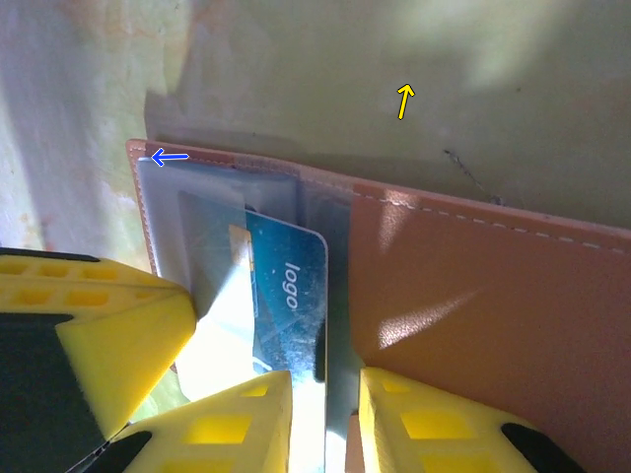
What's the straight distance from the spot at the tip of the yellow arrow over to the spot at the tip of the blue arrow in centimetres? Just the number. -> 8.8
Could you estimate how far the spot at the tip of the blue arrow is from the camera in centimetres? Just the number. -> 12.4
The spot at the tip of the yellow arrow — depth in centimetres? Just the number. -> 7.0
